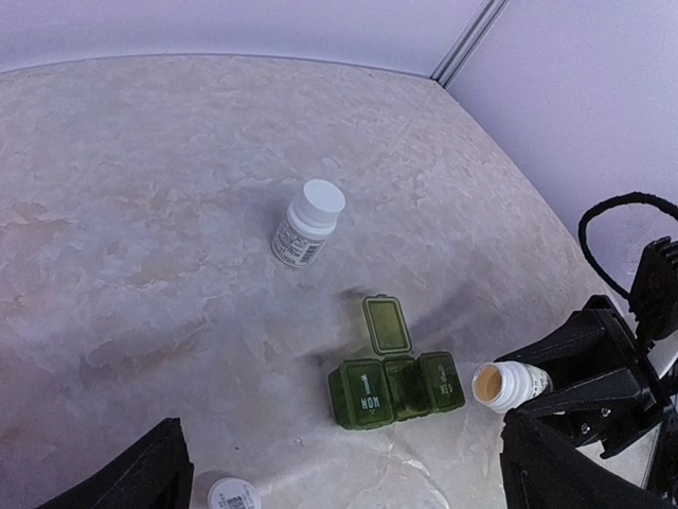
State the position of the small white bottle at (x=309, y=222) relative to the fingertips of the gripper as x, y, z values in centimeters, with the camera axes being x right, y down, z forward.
(-2.0, -7.1, 13.6)

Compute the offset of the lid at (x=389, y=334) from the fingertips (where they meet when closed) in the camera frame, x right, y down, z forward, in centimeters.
(3.1, 0.1, 14.5)

